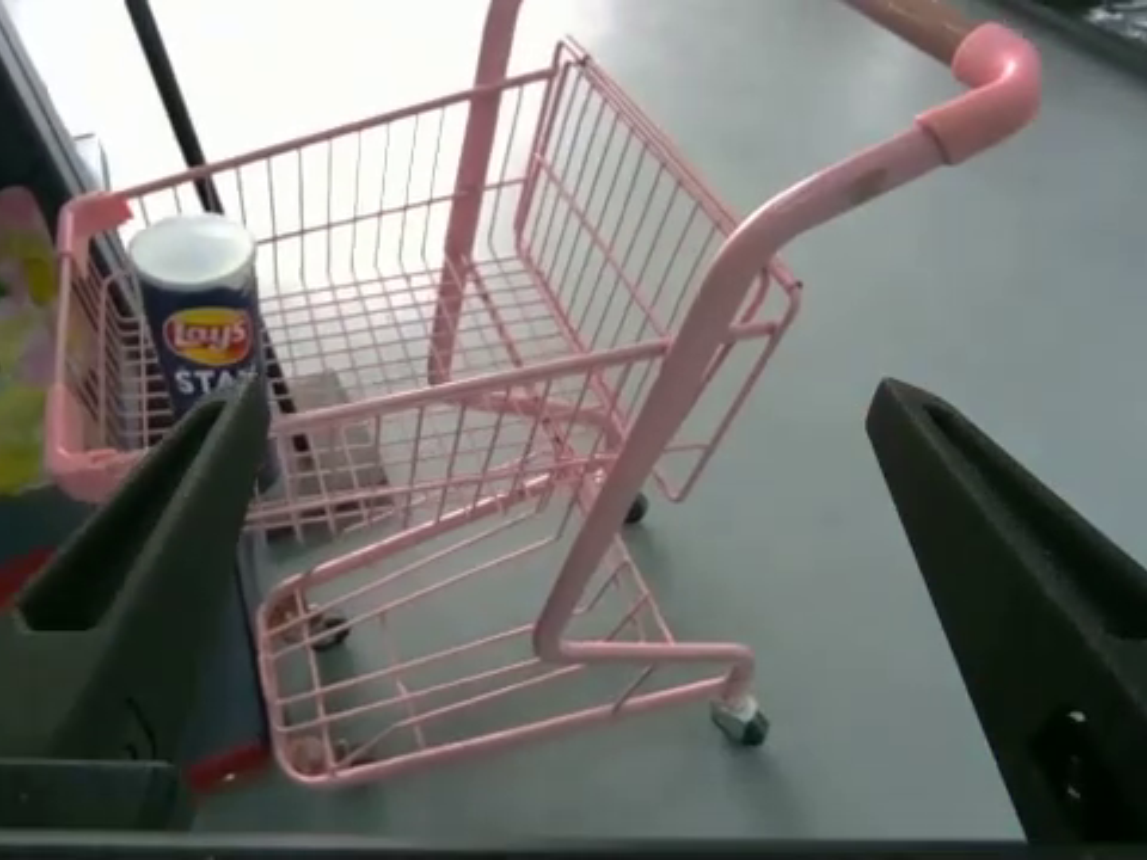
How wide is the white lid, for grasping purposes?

2.6 in

